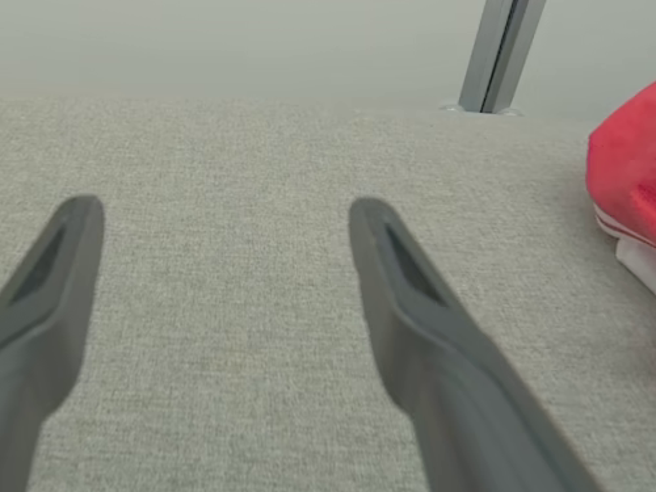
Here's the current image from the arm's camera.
Q: Please verify whether the lens is less than 70 centimeters from the point at column 655, row 114.
A: yes
Q: Please verify whether the lens is less than 10 centimeters from the point at column 365, row 424.
A: no
Q: Please verify whether the lens is less than 43 centimeters from the point at column 215, row 475.
A: yes
Q: Please verify whether the lens is less than 10 centimeters from the point at column 556, row 239.
A: no
Q: Please verify whether the lens is less than 4 centimeters from the point at column 483, row 486.
A: no
